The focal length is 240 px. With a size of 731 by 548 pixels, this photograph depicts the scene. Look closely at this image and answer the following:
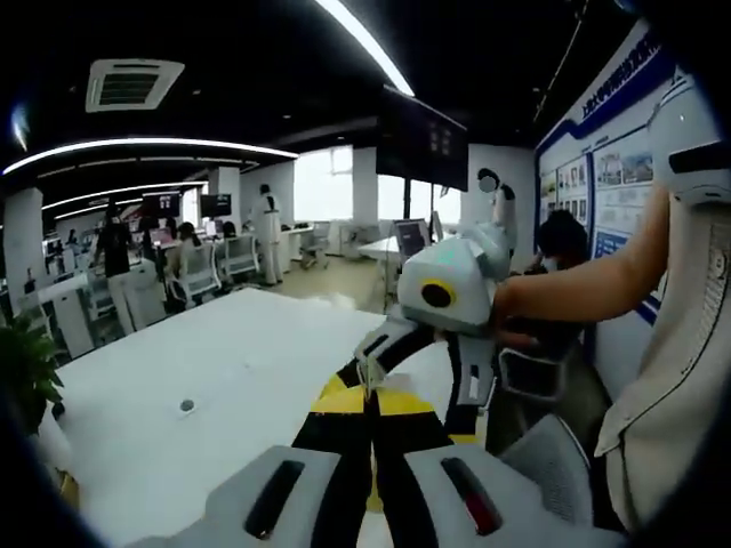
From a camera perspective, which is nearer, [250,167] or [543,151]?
[543,151]

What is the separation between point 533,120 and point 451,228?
2605 millimetres

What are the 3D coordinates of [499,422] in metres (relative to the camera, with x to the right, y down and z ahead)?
(0.677, 0.780, 0.956)

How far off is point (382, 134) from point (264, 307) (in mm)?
819

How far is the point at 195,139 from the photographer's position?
2.778m

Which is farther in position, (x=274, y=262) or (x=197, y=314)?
(x=274, y=262)

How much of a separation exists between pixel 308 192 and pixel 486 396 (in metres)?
5.829

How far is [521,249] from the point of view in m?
3.896

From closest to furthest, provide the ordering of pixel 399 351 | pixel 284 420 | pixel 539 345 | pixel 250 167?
pixel 399 351 < pixel 284 420 < pixel 539 345 < pixel 250 167

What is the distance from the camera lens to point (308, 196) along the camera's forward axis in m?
5.412

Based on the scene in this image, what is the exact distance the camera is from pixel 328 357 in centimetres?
63.5

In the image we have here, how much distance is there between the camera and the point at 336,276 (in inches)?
159.09

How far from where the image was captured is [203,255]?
2212 millimetres

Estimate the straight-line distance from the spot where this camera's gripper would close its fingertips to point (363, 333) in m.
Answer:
0.658

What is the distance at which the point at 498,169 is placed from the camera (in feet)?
12.453

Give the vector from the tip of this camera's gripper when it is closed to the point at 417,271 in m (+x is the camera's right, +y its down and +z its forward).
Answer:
(0.036, -0.052, 0.044)

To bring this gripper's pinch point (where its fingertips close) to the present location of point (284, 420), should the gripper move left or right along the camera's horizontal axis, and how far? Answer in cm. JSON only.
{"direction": "left", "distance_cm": 17.0}

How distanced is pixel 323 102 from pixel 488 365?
12.648 ft

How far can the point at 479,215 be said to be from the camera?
419.7cm

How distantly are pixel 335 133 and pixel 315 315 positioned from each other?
4.313 meters

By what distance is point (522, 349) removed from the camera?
79.6 centimetres

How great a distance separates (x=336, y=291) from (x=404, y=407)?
327.8 centimetres

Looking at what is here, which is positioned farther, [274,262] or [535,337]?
[274,262]

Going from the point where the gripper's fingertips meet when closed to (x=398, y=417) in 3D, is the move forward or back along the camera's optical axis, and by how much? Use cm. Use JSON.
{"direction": "back", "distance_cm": 5.0}

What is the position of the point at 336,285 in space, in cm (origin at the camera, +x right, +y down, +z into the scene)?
(-50.3, 17.7, 357.4)

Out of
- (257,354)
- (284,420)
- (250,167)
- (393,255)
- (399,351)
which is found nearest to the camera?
(399,351)

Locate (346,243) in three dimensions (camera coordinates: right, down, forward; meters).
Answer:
(-0.490, -0.630, 4.994)
